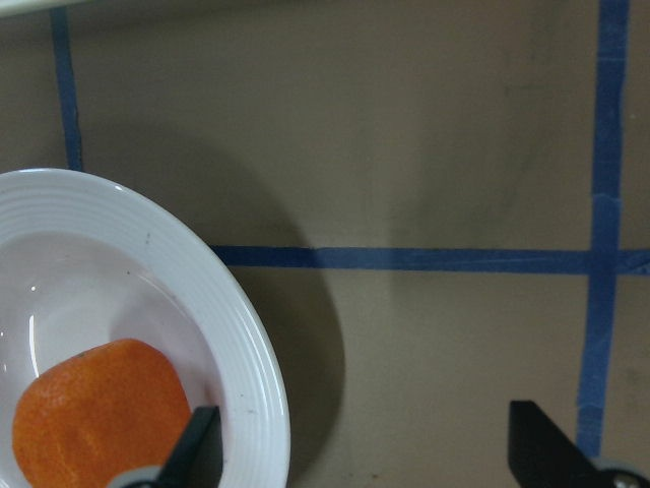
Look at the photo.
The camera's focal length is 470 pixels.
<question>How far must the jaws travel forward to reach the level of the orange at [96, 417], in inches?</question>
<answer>1.1in</answer>
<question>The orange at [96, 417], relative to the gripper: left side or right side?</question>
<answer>left</answer>
